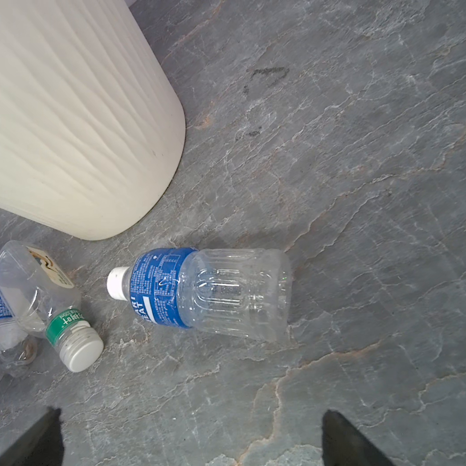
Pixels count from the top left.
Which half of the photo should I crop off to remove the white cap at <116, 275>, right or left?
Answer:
left
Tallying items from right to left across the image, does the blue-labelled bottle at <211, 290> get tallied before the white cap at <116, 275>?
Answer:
yes
